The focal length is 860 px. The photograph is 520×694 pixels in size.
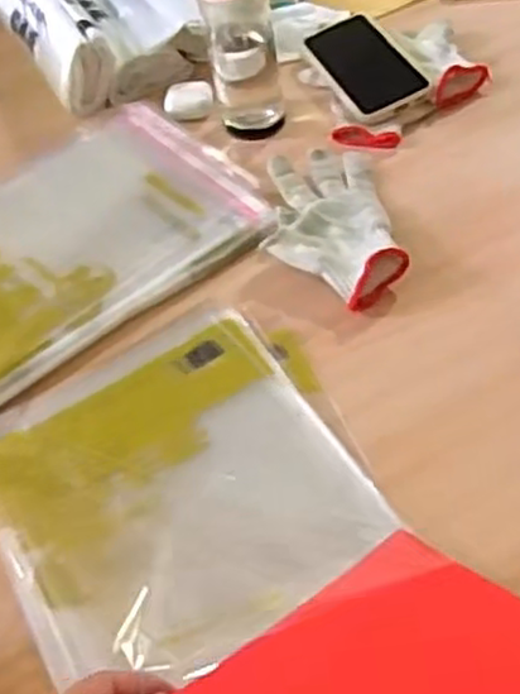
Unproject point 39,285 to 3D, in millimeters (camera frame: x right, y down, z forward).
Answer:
(-190, -54, 753)

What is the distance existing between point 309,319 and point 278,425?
10.7 cm

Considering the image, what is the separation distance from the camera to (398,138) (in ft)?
2.68

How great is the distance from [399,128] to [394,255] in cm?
19.1

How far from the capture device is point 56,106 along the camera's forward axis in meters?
0.93

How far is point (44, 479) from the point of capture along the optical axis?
0.63m

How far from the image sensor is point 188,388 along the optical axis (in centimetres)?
66.6

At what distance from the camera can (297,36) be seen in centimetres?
92.2

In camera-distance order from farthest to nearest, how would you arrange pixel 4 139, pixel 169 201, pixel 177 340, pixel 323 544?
1. pixel 4 139
2. pixel 169 201
3. pixel 177 340
4. pixel 323 544

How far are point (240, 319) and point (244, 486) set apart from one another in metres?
0.15

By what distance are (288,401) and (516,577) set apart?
0.20 metres

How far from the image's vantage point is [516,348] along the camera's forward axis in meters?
0.64

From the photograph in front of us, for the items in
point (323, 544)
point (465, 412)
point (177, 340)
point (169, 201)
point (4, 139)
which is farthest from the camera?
point (4, 139)

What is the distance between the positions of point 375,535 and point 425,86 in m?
0.48

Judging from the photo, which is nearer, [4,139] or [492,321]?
[492,321]

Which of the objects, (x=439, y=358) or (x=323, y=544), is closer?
(x=323, y=544)

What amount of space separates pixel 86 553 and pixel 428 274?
1.123 feet

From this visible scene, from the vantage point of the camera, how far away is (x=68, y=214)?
31.56 inches

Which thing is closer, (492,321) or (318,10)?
(492,321)

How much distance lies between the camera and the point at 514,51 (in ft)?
3.01

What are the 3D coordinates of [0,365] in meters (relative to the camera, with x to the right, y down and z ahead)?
(-0.206, 0.015, 0.698)

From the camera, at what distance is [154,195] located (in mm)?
795

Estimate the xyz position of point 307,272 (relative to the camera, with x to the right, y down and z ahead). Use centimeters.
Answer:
(3.9, -6.1, 70.1)
